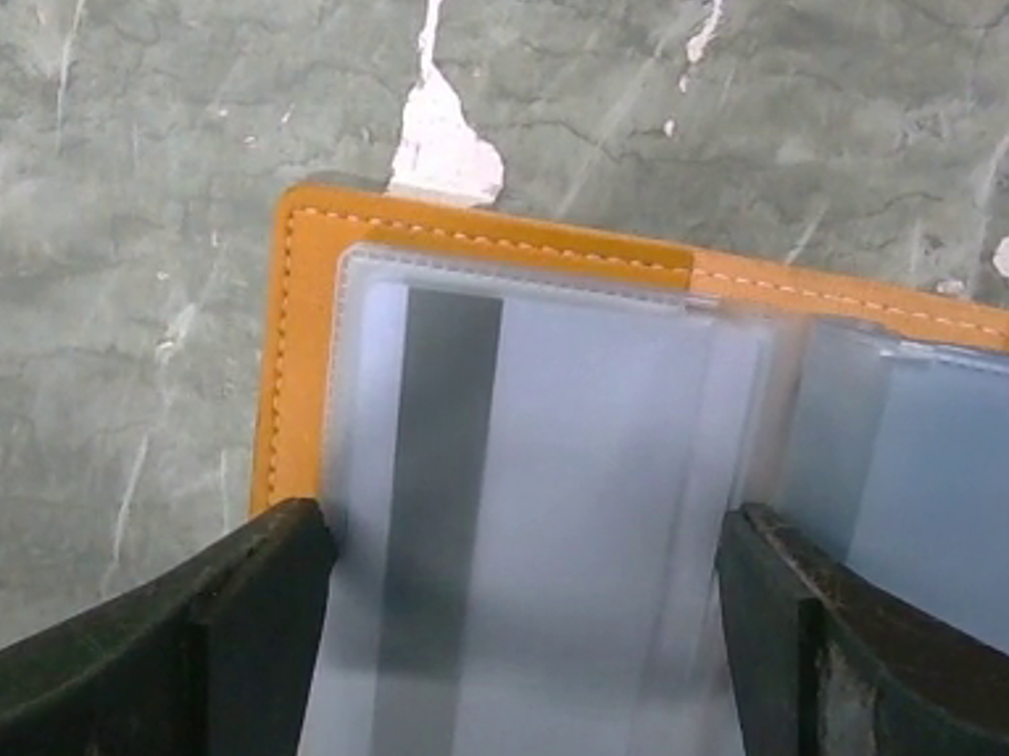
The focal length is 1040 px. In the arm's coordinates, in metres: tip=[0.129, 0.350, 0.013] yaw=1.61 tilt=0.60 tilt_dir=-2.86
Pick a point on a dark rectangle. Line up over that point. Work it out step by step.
Dark rectangle: at (451, 335)
Spot straight below the gripper: (541, 517)
Offset right in the picture ≈ -0.012 m
Offset up in the picture ≈ 0.026 m
Picture right, in the arm's axes = (cos(yaw), sin(yaw)) = (cos(1.61), sin(1.61)) = (-0.039, 0.999)
Picture up, in the arm's axes = (-sin(yaw), cos(yaw)) = (-0.999, -0.039)
Move = offset right · picture right + offset up · picture up = -0.012 · (-0.039, 0.999) + 0.026 · (-0.999, -0.039) = (-0.026, -0.013) m
Target = tip + move = (0.129, 0.350) + (-0.026, -0.013) = (0.103, 0.337) m
Distance to move = √((-0.026)² + (-0.013)²) = 0.029 m
Lined up already (within 0.02 m)? 0.029 ≥ 0.02, so no
